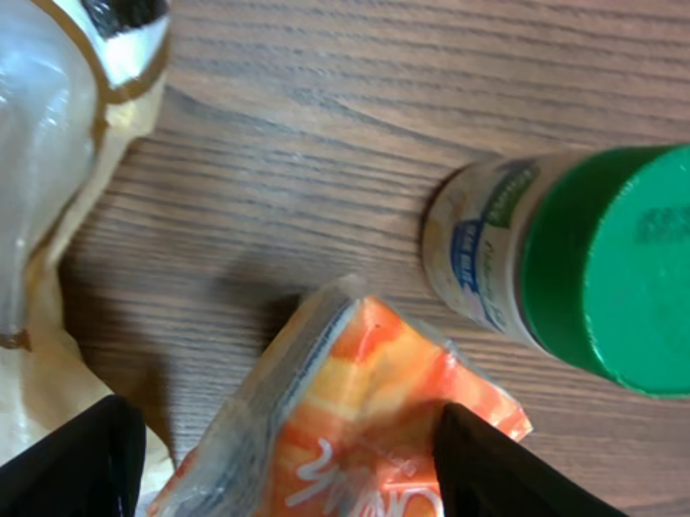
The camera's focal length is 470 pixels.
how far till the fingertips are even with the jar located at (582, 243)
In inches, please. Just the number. 1.3
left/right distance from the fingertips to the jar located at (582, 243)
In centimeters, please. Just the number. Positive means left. -7.3
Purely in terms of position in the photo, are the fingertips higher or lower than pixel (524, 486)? higher
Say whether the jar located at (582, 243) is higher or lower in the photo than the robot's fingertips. higher
